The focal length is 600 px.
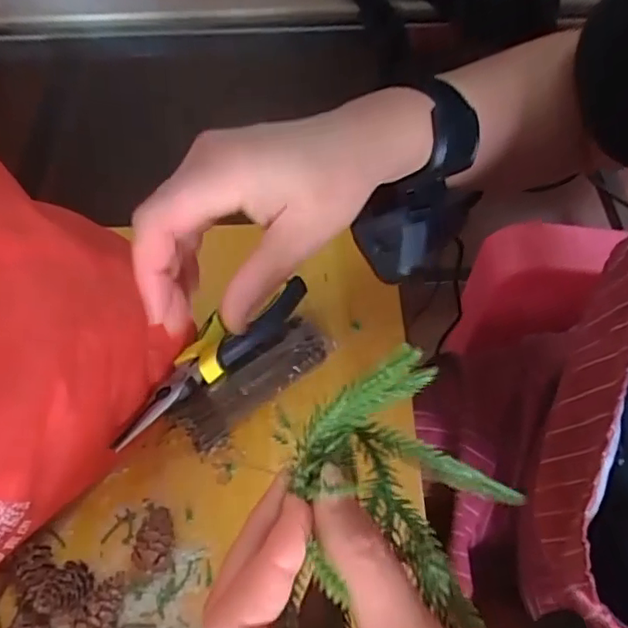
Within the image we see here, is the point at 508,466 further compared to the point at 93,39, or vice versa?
the point at 93,39

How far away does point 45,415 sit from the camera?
30.3cm

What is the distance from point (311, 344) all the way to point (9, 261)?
18.8 centimetres

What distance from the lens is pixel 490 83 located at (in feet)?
1.07

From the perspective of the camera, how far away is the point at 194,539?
351 millimetres

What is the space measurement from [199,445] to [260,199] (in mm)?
187

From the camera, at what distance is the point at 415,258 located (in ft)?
1.01

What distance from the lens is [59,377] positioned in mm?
315

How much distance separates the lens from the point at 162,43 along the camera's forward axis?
1.901 feet

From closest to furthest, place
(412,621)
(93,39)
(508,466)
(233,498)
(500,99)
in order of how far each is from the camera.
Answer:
(412,621), (500,99), (233,498), (508,466), (93,39)

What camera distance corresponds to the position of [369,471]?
0.24 meters

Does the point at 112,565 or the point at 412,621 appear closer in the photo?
the point at 412,621

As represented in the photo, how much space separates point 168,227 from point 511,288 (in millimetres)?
311

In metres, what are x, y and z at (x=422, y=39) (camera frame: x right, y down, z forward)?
(0.109, -0.275, 0.601)

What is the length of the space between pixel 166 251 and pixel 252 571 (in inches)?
4.97

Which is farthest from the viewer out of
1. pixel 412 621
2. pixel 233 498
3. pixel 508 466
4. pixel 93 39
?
pixel 93 39

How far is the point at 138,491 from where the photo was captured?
0.36 m

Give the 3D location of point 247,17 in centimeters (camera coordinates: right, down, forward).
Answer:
(-6.6, -29.6, 59.9)

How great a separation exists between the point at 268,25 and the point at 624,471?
0.51m

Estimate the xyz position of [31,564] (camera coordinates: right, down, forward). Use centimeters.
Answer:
(-15.3, 13.5, 32.4)

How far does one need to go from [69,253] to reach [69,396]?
0.09 m

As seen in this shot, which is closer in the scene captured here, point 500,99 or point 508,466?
point 500,99

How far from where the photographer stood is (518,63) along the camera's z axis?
0.34m
